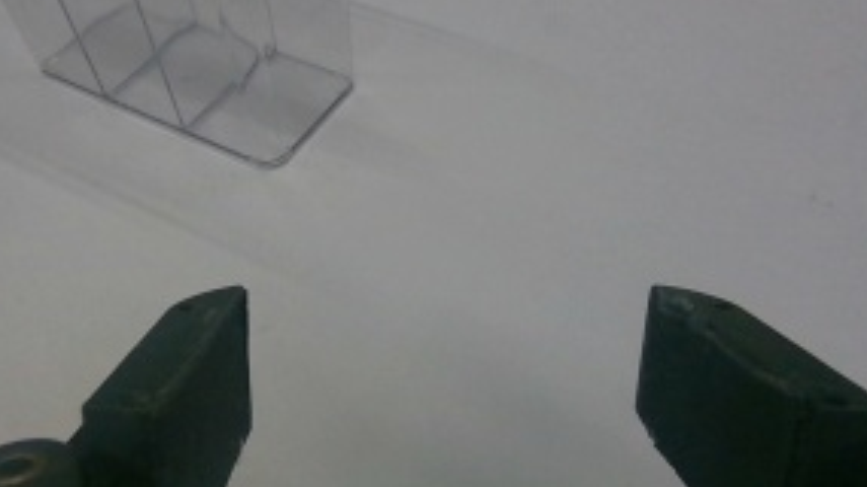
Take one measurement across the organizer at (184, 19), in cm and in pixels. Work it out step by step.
True size ≈ 13.0 cm
Edges: (28, 47), (348, 47)
Apparent size = 348 - 28 = 320 px
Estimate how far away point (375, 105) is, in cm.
26.3
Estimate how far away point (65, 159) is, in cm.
25.0
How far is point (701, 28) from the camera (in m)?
0.283
